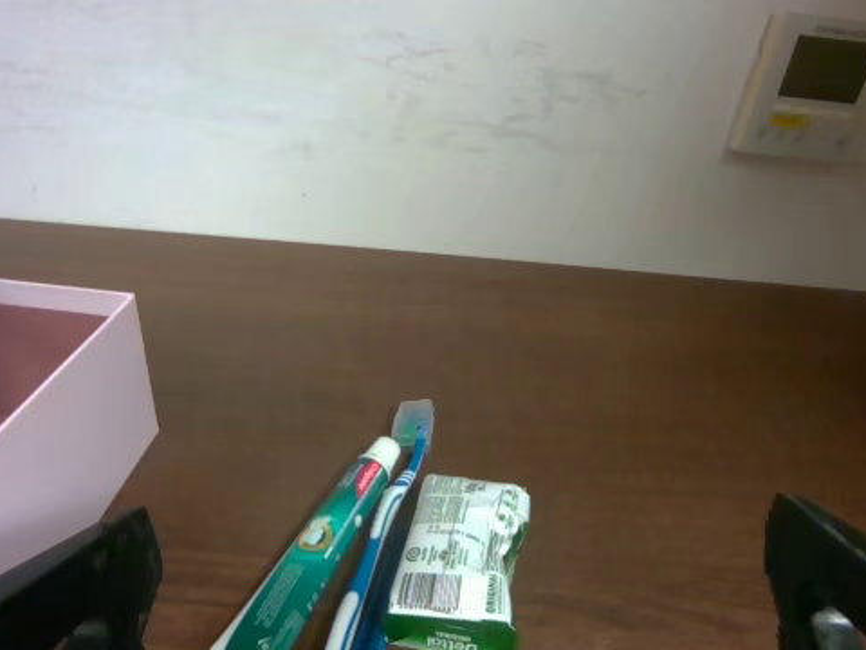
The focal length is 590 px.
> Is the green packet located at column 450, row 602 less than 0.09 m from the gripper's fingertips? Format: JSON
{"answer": false}
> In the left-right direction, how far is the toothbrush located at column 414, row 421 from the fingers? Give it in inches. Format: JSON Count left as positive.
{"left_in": 0.7}
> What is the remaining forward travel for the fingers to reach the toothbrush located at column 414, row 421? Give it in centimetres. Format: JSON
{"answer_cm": 23.2}
